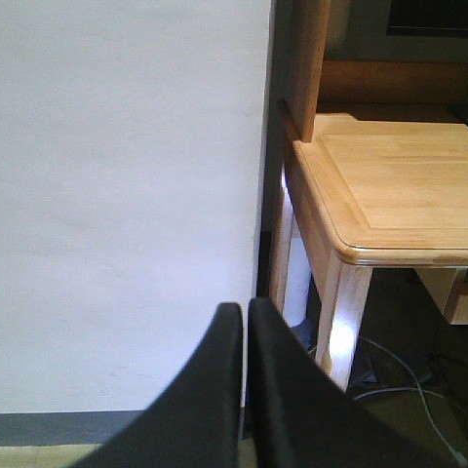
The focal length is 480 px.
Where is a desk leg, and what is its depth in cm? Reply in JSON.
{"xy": [347, 282], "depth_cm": 55.1}
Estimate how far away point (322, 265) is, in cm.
60.1
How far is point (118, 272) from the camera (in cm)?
84.6
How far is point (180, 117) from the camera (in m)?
0.72
